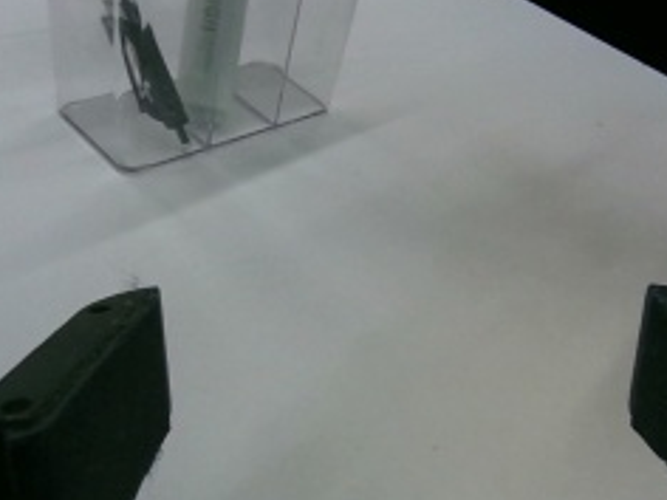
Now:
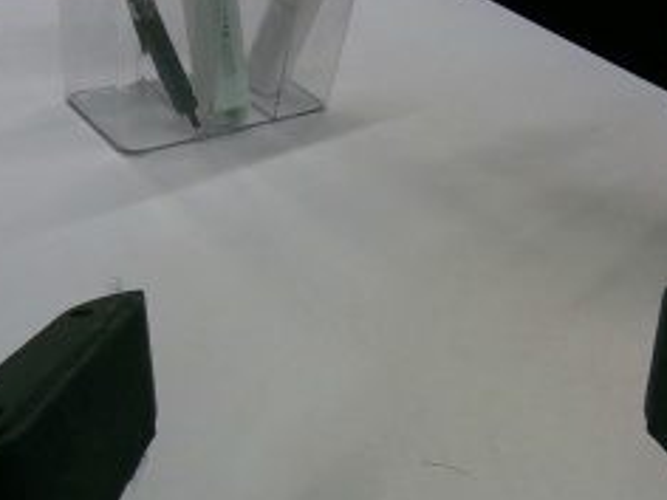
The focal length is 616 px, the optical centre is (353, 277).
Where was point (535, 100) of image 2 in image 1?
[541, 94]
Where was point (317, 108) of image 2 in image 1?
[319, 111]
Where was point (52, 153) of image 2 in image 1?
[47, 172]
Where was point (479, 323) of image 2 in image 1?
[490, 347]
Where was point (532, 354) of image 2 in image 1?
[544, 379]
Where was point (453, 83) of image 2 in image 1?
[458, 77]
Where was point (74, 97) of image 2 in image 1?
[68, 108]
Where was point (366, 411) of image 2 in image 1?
[378, 450]
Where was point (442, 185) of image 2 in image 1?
[449, 193]
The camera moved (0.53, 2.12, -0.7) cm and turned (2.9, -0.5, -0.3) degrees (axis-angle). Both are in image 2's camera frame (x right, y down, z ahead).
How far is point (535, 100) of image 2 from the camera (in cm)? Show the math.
Same point in image 1: (541, 94)
Lens distortion: small
With the camera's turn undone = (541, 94) rotated by (-2.9, 0.5, 0.3) degrees = (545, 128)
Shift in y = 128 - 100 = 28 px
Pixels from centre = 128 - 277 = -149 px
Depth = (focal length * move down - pixels from centre * move ahead) / shift = (616 * 2.12 - (-149) * (-0.7)) / 28 = (1305.92 - 104.3) / 28 = 1201.62 / 28 = 42.9 cm
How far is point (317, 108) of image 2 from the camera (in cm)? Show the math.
Same point in image 1: (319, 111)
Lens distortion: small
With the camera's turn undone = (319, 111) rotated by (-2.9, 0.5, 0.3) degrees = (326, 144)
Shift in y = 144 - 108 = 36 px
Pixels from centre = 144 - 277 = -133 px
Depth = (focal length * move down - pixels from centre * move ahead) / shift = (616 * 2.12 - (-133) * (-0.7)) / 36 = (1305.92 - 93.1) / 36 = 1212.82 / 36 = 33.7 cm
